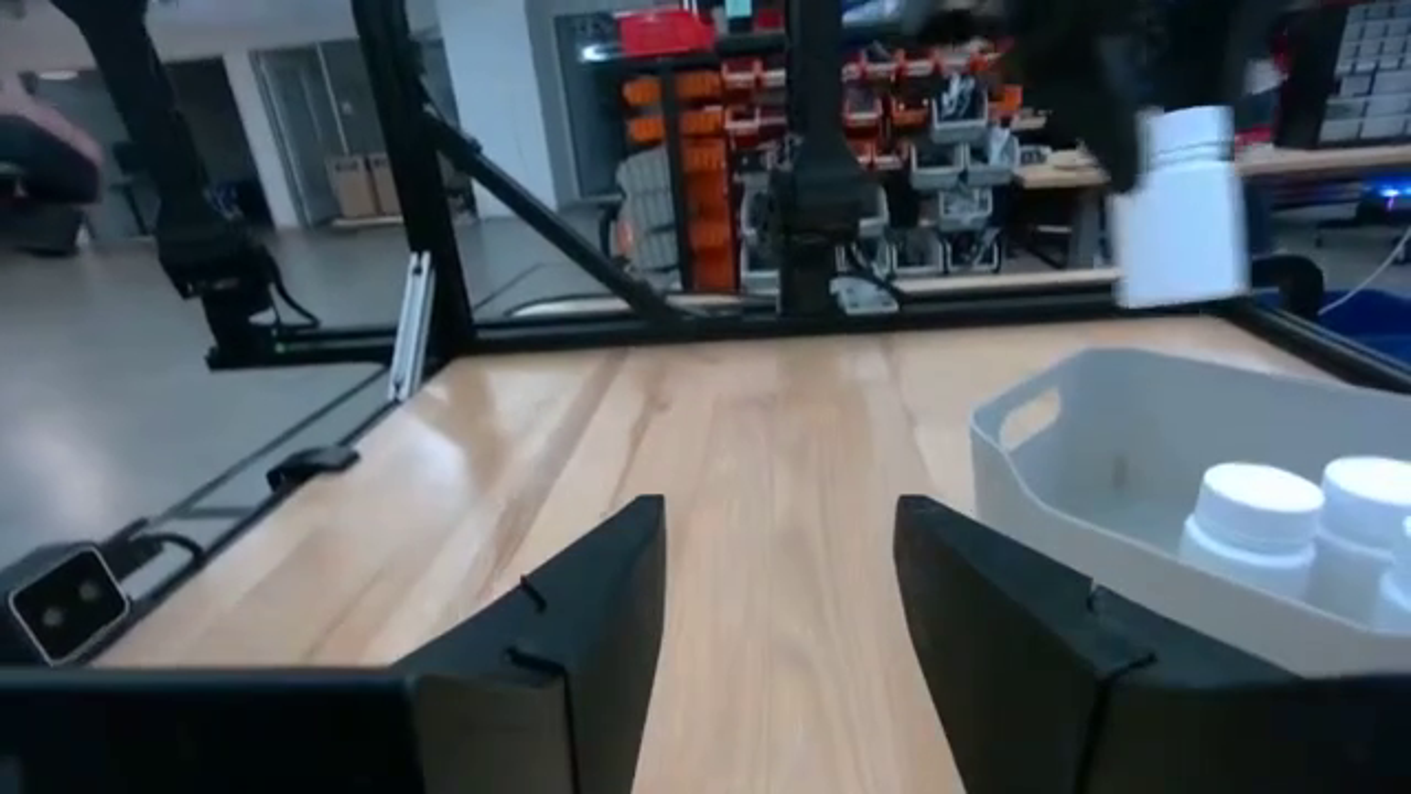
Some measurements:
- Tell me: the basket at pixel (1105,477) or the bottle at pixel (1193,210), which is nearer the camera?
a: the basket b: the bottle
- b
- how big is the bottle at pixel (1193,210) lengthwise
a: 0.077 meters b: 0.033 meters c: 0.051 meters d: 0.022 meters
- a
- What's the 3D distance the bottle at pixel (1193,210) to the basket at pixel (1105,477)?
a: 0.100 meters b: 0.169 meters
- b
